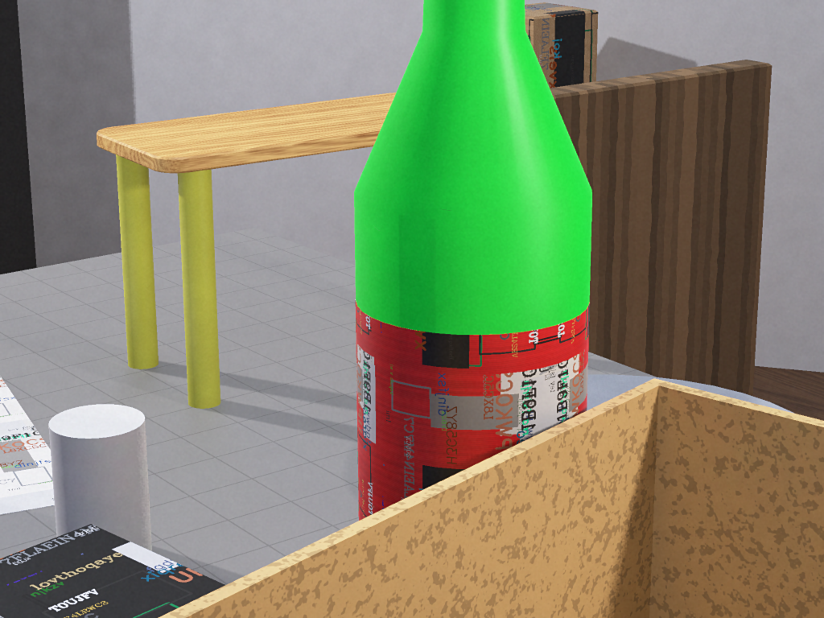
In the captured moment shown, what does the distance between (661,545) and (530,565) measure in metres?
0.073

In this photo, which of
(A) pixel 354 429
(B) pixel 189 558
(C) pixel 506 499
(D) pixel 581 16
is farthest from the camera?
(D) pixel 581 16

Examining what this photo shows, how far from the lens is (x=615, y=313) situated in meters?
2.613

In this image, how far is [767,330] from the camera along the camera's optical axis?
3.734 meters

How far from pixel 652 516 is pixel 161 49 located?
3526 millimetres

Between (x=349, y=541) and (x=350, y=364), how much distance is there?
1.639 ft

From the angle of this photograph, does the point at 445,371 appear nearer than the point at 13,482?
Yes

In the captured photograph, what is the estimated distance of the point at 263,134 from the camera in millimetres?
895

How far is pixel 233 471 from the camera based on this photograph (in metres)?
0.806

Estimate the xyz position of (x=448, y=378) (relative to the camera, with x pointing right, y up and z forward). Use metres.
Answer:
(0.011, -0.021, 0.527)

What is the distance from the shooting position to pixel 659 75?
2592 millimetres

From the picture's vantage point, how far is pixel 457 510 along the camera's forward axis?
490mm

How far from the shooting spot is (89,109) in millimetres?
4077

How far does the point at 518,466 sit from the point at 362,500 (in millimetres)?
77

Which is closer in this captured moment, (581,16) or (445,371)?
(445,371)

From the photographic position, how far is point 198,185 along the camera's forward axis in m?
0.852

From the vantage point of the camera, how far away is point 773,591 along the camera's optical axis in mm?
555

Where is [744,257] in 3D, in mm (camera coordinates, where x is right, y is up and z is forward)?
(537, 84, 2764)

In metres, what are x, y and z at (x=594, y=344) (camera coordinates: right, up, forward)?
(0.277, -0.053, 2.599)

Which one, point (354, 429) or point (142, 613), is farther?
point (354, 429)

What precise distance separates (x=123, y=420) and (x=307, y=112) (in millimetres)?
303

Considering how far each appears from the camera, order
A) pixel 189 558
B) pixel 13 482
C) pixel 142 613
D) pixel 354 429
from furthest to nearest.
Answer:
1. pixel 354 429
2. pixel 13 482
3. pixel 189 558
4. pixel 142 613

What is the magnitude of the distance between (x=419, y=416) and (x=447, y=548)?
2.24 inches
